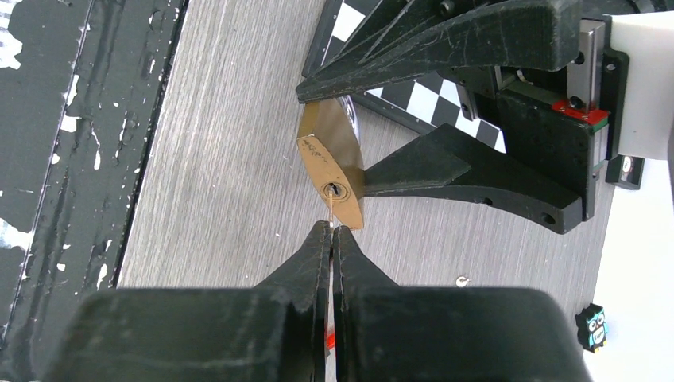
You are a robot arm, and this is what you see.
camera proximity point (x=475, y=250) vs point (x=237, y=341): point (x=237, y=341)
point (x=553, y=18) distance from lens (centimeters): 10.0
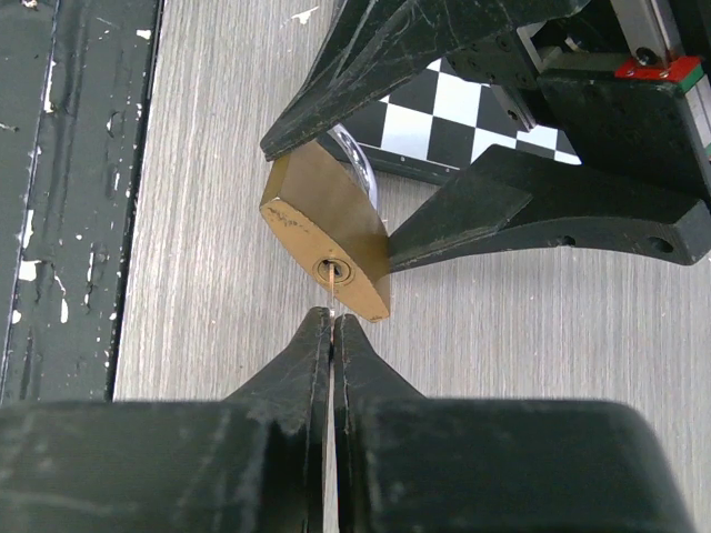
camera proximity point (x=84, y=446) vs point (x=117, y=24): point (x=84, y=446)
point (x=261, y=110) distance from lens (centimeters): 34.6
